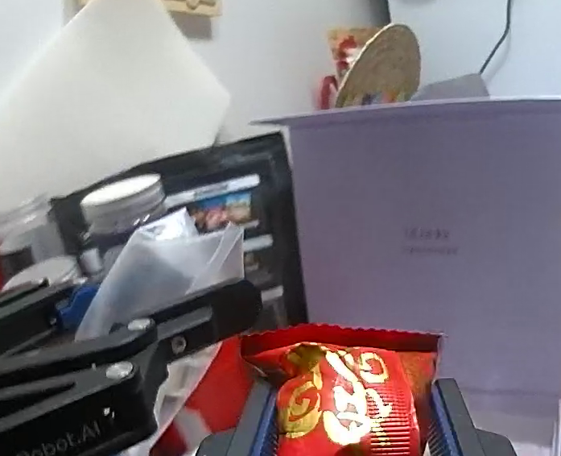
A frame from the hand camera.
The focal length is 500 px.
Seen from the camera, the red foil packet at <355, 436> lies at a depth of 8.5 cm.
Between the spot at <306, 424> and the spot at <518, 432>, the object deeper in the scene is the spot at <518, 432>.
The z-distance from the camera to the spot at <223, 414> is 36.2 cm.
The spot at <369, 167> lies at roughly 37.2 cm from the camera.
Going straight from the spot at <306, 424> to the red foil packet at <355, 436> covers 1.0 cm.
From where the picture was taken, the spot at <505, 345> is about 34.7 cm away.
